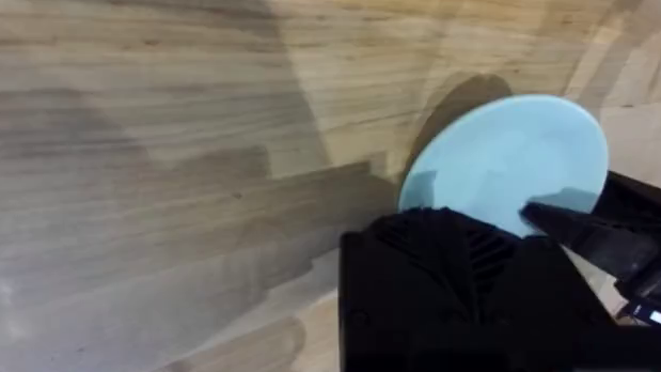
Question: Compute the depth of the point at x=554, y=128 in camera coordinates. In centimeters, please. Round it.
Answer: 19 cm

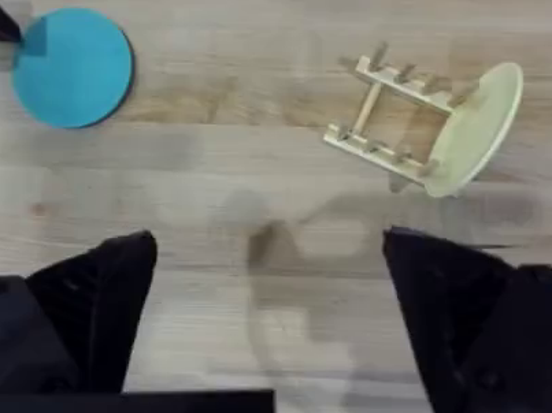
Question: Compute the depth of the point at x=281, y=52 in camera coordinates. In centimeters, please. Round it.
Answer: 46 cm

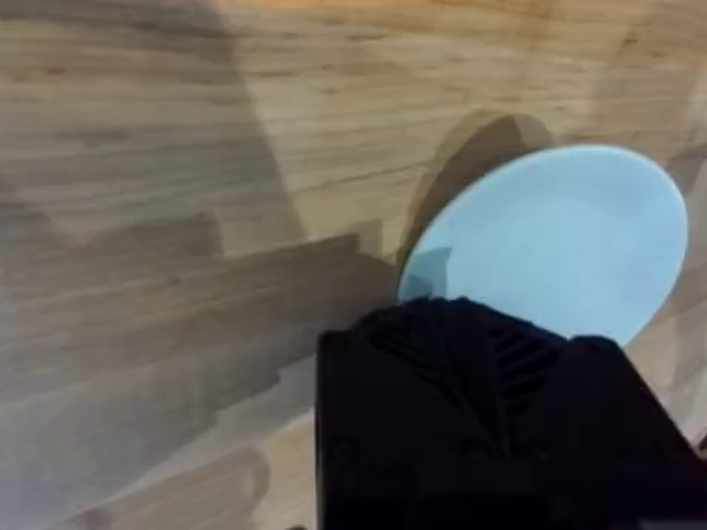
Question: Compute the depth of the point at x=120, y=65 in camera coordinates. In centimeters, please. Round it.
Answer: 11 cm

